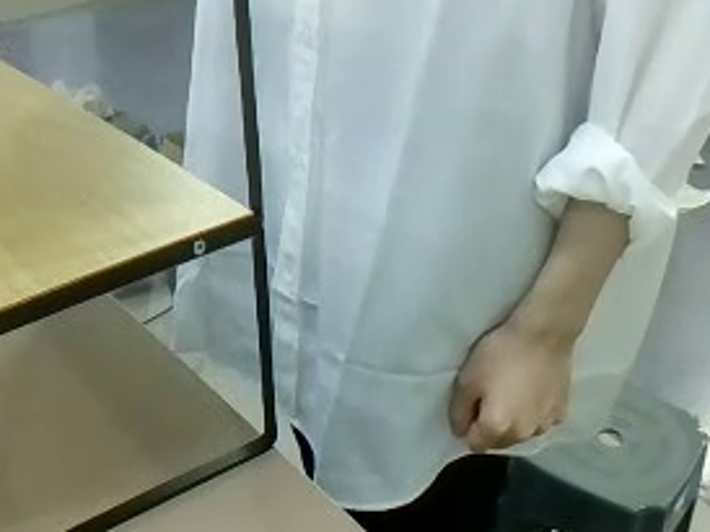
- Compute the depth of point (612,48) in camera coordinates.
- about 57.3 cm
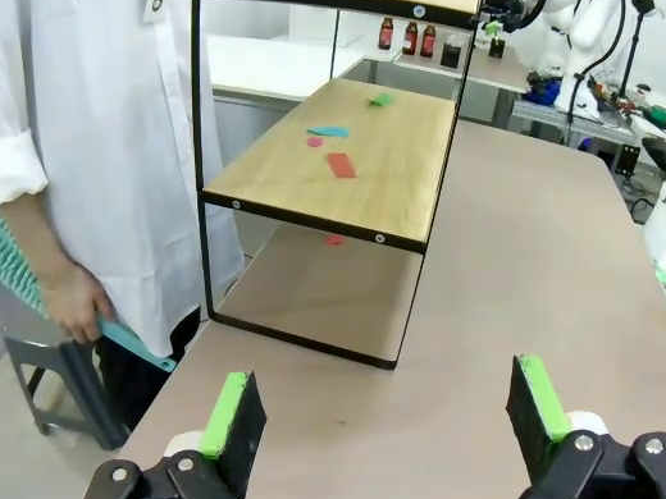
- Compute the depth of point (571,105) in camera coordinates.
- about 176.3 cm
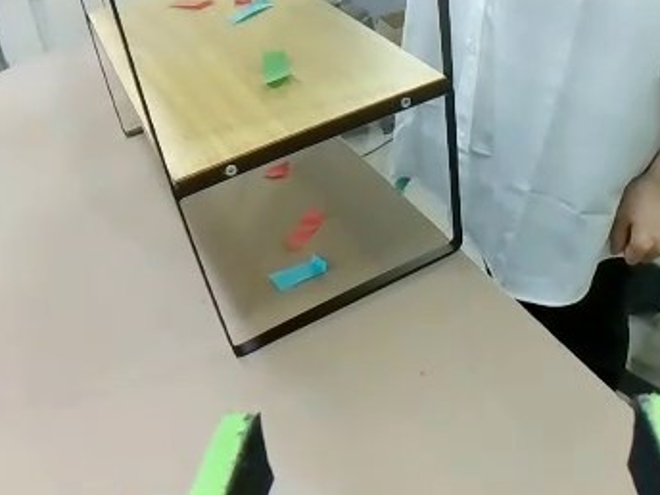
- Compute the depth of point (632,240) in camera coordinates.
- about 67.6 cm
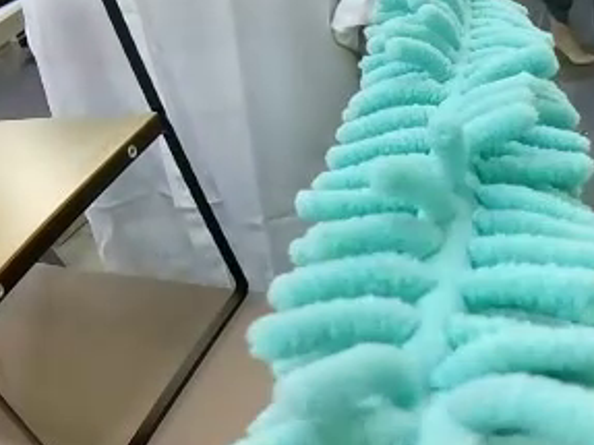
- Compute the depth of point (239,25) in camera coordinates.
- about 63.7 cm
